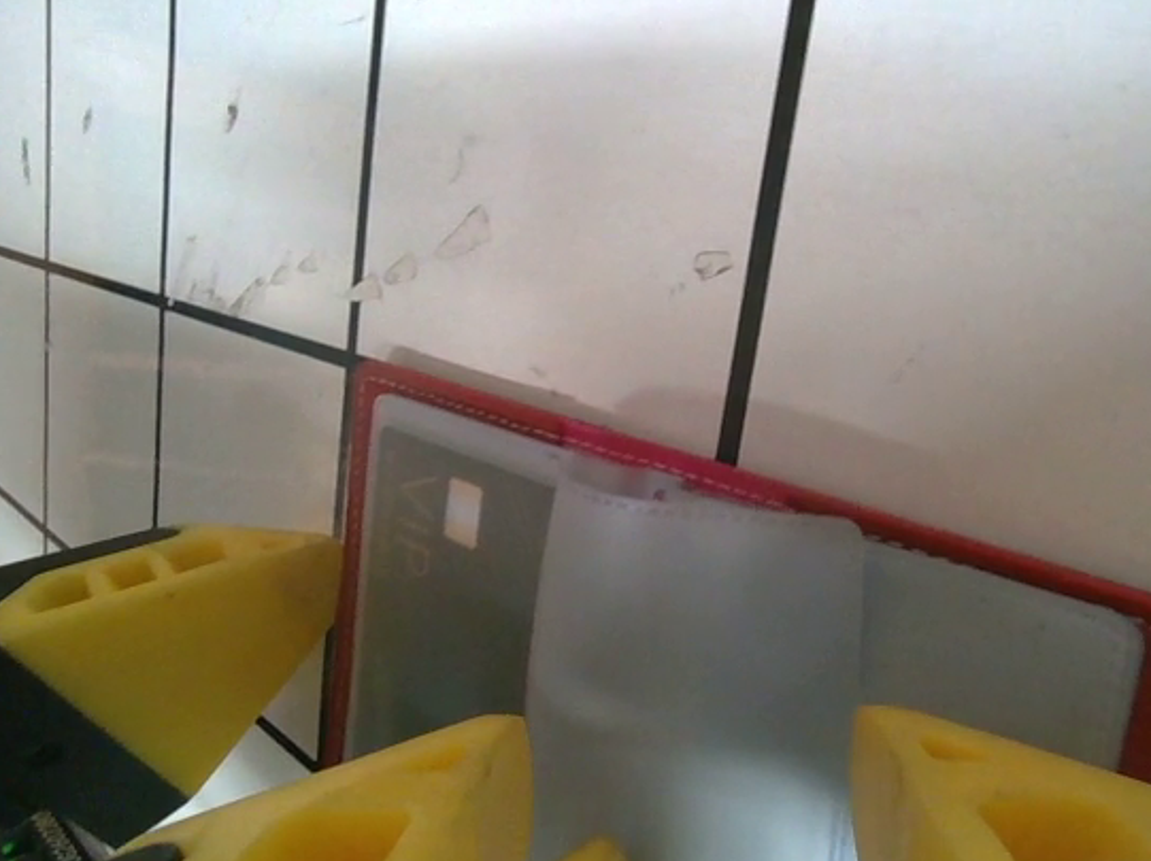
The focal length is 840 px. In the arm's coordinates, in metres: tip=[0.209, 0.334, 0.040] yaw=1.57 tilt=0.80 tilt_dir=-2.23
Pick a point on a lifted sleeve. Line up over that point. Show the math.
Lifted sleeve: pixel (715, 672)
Where the gripper would land: (773, 715)
Error right in the picture ≈ -0.007 m
Error up in the picture ≈ 0.005 m
Picture right, in the arm's axes = (cos(yaw), sin(yaw)) = (cos(1.57), sin(1.57)) = (0.001, 1.000)
Picture up, in the arm's axes = (-sin(yaw), cos(yaw)) = (-1.000, 0.001)
Move = error right · picture right + error up · picture up = -0.007 · (0.001, 1.000) + 0.005 · (-1.000, 0.001) = (-0.005, -0.007) m
Target = tip + move = (0.209, 0.334) + (-0.005, -0.007) = (0.204, 0.327) m
Distance to move = √((-0.005)² + (-0.007)²) = 0.009 m
Lined up already (within 0.02 m)? 0.009 < 0.02, so yes
